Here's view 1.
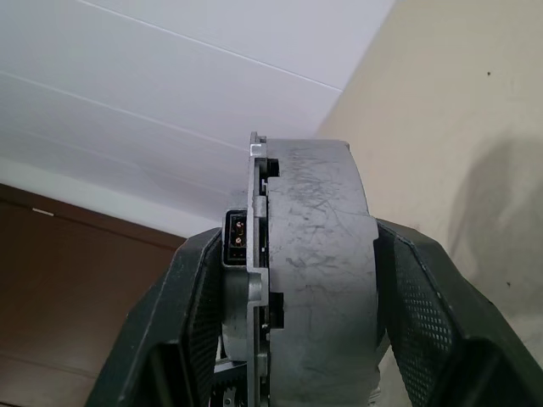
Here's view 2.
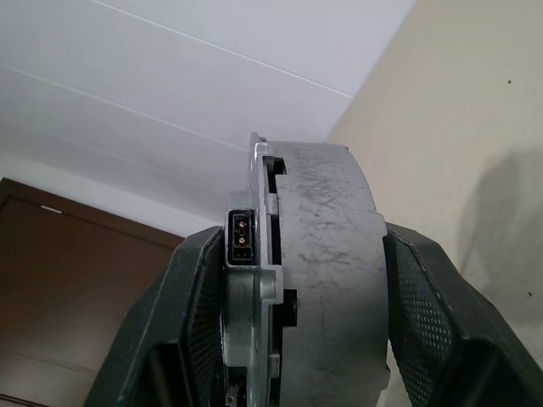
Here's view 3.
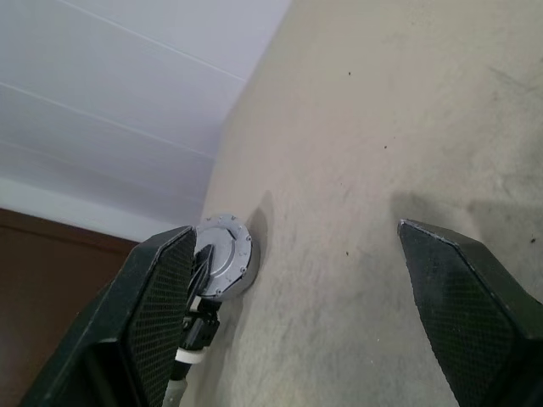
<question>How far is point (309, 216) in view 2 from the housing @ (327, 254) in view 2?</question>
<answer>0.4 inches.</answer>
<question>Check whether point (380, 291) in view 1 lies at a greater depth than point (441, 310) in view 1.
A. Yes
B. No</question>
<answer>A. Yes</answer>
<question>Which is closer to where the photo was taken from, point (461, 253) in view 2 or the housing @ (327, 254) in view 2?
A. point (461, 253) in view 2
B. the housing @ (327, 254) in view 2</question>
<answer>B. the housing @ (327, 254) in view 2</answer>
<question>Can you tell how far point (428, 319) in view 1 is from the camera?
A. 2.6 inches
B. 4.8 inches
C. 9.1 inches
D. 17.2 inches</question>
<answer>A. 2.6 inches</answer>
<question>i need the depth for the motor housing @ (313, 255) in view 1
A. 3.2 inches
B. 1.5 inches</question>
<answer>A. 3.2 inches</answer>
